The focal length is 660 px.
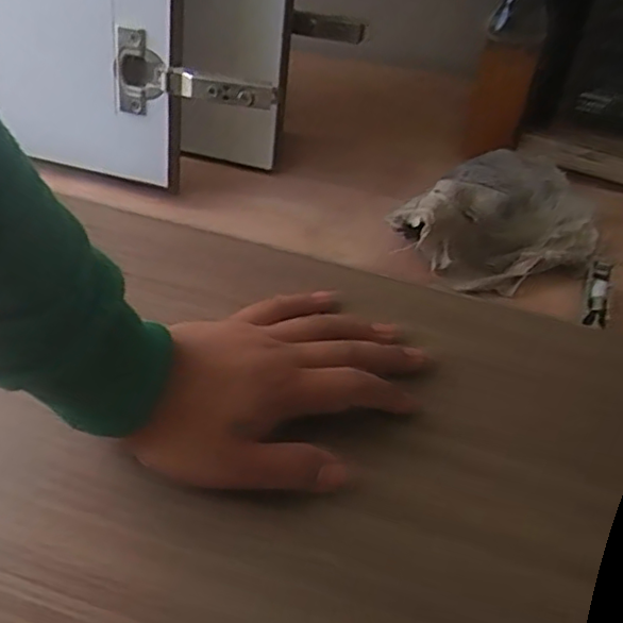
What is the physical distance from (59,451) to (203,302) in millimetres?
128

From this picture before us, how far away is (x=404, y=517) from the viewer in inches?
13.37

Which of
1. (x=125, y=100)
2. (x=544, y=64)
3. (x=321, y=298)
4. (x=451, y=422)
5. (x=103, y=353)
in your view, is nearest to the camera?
(x=103, y=353)

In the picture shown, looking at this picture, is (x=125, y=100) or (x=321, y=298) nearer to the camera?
(x=321, y=298)

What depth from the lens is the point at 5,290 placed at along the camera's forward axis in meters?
0.263

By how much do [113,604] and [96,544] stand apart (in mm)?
31

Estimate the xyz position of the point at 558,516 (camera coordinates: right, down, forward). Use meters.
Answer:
(0.127, 0.106, 0.342)

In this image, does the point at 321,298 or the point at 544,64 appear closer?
the point at 321,298

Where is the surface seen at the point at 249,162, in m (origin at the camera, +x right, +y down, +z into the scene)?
(-0.053, -0.127, 0.562)

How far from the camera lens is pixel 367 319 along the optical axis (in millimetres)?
408

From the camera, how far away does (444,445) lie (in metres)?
0.368

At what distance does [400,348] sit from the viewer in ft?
1.299

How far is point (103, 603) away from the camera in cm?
31.3

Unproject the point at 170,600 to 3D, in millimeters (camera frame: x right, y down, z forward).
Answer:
(-67, 137, 314)

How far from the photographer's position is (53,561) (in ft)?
1.066

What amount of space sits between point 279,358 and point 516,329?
162mm

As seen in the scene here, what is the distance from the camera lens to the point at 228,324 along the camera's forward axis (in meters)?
0.386

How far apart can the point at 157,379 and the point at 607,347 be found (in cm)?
27.6

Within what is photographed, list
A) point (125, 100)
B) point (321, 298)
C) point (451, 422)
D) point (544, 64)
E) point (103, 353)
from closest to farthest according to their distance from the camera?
point (103, 353)
point (451, 422)
point (321, 298)
point (125, 100)
point (544, 64)

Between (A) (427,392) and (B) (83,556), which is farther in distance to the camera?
(A) (427,392)

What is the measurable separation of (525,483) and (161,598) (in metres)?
0.196

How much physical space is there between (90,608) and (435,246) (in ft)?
1.028

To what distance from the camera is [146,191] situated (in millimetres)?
537
